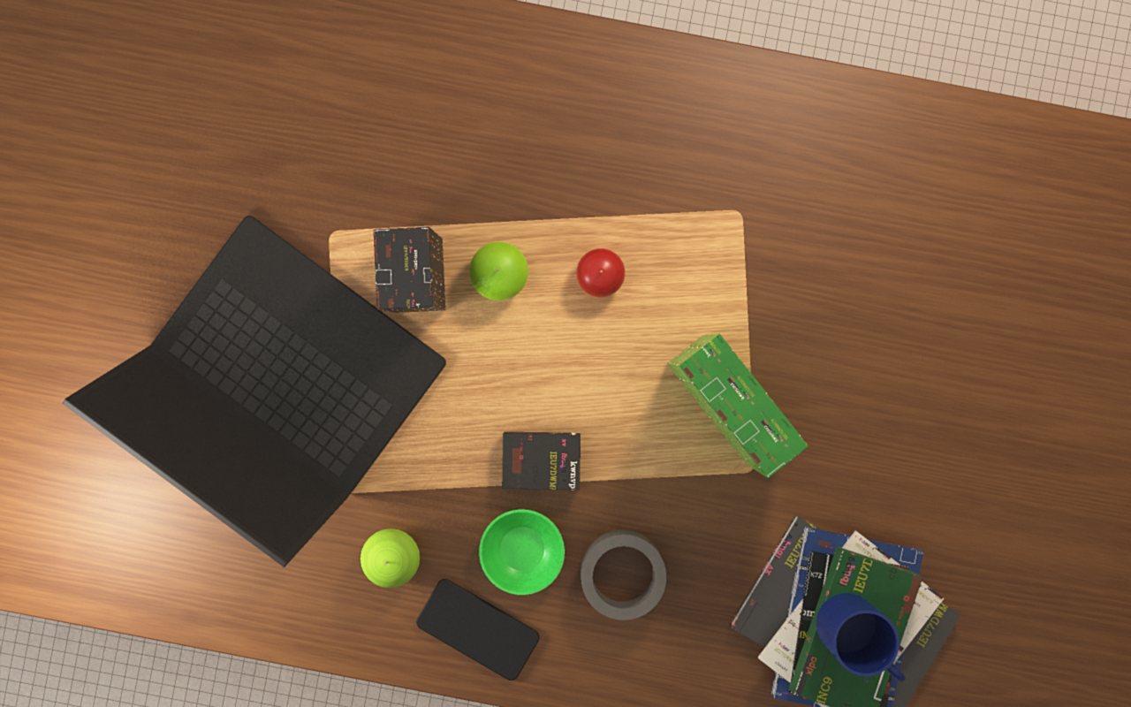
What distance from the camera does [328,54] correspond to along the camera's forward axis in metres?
1.79

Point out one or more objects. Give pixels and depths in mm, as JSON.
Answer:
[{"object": "box", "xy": [541, 460], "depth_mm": 1757}, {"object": "laptop", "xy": [264, 391], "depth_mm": 1776}]

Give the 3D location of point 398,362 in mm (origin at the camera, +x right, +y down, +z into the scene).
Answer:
(-208, 12, 1776)

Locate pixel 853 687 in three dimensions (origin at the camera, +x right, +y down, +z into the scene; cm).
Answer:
(34.1, 39.4, 169.1)

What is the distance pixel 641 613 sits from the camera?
1.74 metres

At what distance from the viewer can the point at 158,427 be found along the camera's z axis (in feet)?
5.45

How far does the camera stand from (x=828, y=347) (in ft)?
5.87

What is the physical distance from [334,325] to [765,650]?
66.2cm

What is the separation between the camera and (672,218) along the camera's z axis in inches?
70.35

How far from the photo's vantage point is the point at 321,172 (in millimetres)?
1788

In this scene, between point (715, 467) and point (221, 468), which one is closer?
point (221, 468)

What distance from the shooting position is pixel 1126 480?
1.79 metres

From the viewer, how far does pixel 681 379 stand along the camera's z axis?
1.74 metres

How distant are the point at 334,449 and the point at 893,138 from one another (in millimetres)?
797

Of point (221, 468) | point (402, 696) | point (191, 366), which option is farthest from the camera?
point (402, 696)

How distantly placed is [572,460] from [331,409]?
30.5cm

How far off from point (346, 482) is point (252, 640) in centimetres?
23.2

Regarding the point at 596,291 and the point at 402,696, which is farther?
the point at 402,696
